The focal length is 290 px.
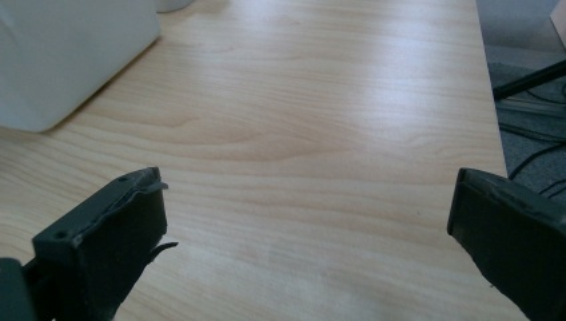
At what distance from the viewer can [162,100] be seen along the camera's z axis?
8.71 inches

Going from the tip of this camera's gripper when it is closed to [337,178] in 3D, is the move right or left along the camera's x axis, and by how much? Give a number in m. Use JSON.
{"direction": "right", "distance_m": 0.022}

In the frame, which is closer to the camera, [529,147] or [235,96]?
[235,96]

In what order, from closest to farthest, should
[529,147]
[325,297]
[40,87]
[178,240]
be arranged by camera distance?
[325,297] → [178,240] → [40,87] → [529,147]

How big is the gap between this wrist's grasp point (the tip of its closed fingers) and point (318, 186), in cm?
5.1

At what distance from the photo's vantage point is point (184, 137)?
194mm

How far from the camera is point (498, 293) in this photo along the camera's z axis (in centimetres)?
12.1

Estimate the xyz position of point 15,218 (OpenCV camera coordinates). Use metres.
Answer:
(-0.148, 0.032, 0.160)

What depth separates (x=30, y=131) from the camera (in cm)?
19.7

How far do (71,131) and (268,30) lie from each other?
19.3 centimetres

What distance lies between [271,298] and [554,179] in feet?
3.528

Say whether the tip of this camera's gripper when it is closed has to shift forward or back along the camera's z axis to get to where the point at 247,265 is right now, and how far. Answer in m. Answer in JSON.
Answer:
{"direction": "forward", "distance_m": 0.023}

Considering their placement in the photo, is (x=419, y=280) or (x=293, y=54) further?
(x=293, y=54)

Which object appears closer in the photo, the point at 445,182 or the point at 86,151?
the point at 445,182

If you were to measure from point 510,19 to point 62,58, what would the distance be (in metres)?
1.911

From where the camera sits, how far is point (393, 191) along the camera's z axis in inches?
6.16

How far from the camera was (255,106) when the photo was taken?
21.0 cm

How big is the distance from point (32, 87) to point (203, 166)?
0.400 feet

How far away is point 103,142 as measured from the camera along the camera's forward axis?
7.69 inches

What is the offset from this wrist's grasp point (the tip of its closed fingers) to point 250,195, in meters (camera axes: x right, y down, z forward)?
(-0.027, 0.013, 0.048)

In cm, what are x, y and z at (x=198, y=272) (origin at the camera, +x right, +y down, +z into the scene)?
(-3.9, 5.2, 13.4)

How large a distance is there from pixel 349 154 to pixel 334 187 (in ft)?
0.088

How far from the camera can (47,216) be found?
160 millimetres

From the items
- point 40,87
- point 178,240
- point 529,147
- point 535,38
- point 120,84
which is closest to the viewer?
point 178,240

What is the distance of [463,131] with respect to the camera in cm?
18.2

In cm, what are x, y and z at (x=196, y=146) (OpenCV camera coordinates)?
(-5.5, -0.9, 18.8)

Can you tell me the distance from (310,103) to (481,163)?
0.112 metres
